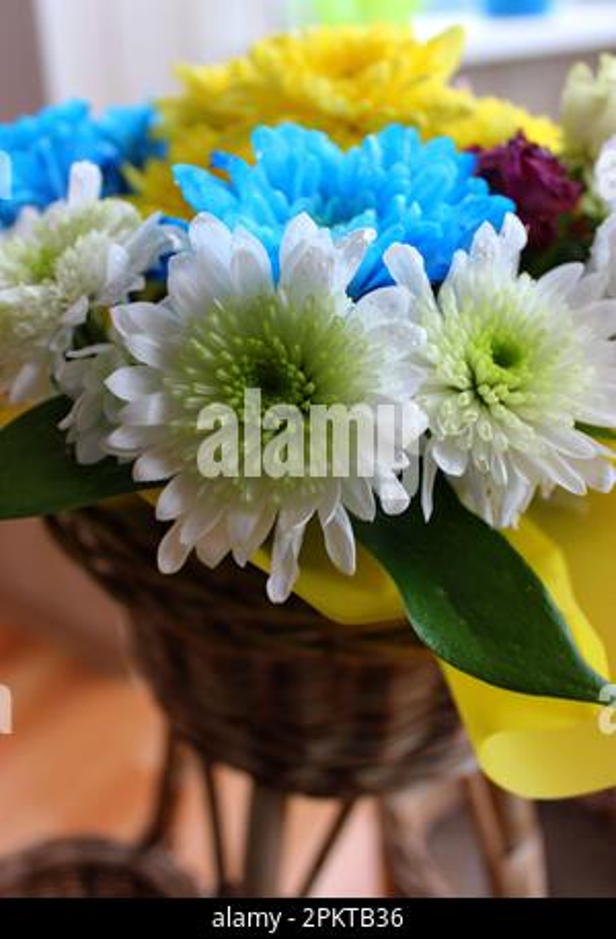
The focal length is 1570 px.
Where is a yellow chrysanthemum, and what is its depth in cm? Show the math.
Pixel: (331, 97)
Edge pixels: (163, 118), (549, 122)
Apparent size = √((549 − 163)² + (122 − 118)²) = 386 px
Physical size ≈ 10.2 cm
Depth = focal length × physical size / apparent size = 1570 × 10.2 / 386 = 41.5 cm
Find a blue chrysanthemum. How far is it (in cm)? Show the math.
Pixel: (352, 194)
Edge pixels: (175, 173), (512, 210)
Apparent size = √((512 − 175)² + (210 − 173)²) = 339 px
Physical size ≈ 7.5 cm
Depth = focal length × physical size / apparent size = 1570 × 7.5 / 339 = 34.7 cm
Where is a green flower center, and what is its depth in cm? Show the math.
Pixel: (274, 370)
Edge pixels: (181, 405), (372, 346)
Apparent size = √((372 − 181)² + (405 − 346)²) = 200 px
Physical size ≈ 4.0 cm
Depth = focal length × physical size / apparent size = 1570 × 4.0 / 200 = 31.4 cm
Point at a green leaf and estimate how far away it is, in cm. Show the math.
Pixel: (479, 601)
Edge pixels: (380, 516), (596, 701)
Apparent size = √((596 − 380)² + (701 − 516)²) = 284 px
Physical size ≈ 6.1 cm
Depth = focal length × physical size / apparent size = 1570 × 6.1 / 284 = 33.7 cm
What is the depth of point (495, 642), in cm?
33.3
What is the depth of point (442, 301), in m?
0.324
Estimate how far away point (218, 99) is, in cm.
42.2
